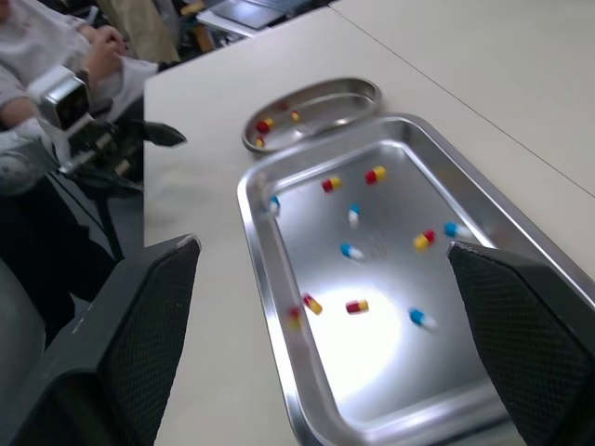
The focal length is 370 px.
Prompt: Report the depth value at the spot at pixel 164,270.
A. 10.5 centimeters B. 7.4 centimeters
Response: B. 7.4 centimeters

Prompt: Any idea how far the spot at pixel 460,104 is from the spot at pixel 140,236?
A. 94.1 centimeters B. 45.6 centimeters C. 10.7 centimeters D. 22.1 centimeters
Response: B. 45.6 centimeters

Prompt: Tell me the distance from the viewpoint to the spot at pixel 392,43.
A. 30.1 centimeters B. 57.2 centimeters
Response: B. 57.2 centimeters

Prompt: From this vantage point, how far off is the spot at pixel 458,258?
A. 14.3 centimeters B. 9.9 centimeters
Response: B. 9.9 centimeters

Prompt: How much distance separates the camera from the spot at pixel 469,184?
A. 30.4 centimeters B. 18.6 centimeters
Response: A. 30.4 centimeters

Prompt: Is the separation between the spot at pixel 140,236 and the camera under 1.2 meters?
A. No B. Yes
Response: B. Yes

